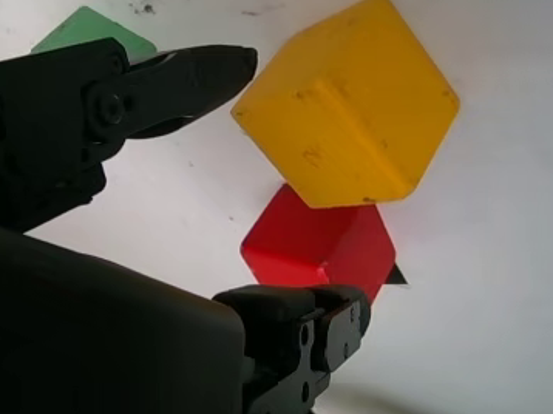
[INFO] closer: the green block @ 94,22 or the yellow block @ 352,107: The yellow block.
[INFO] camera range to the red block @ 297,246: 26.3 centimeters.
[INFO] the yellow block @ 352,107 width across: 6.2 centimeters.
